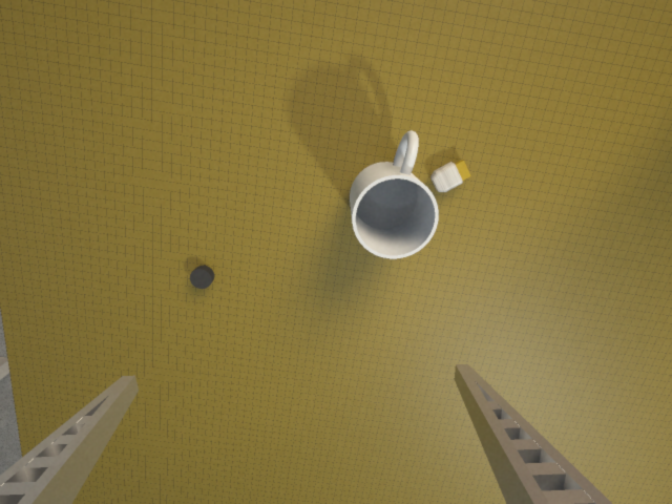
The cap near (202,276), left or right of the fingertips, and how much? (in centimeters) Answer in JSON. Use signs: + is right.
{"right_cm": -13.8}
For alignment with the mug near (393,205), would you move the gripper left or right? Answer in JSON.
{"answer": "right"}
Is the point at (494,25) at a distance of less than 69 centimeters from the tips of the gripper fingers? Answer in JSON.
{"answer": true}
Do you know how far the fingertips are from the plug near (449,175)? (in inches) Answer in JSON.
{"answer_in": 14.2}
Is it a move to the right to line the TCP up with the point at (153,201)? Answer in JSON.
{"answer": false}
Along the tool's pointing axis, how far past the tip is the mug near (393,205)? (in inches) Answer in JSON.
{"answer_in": 13.6}
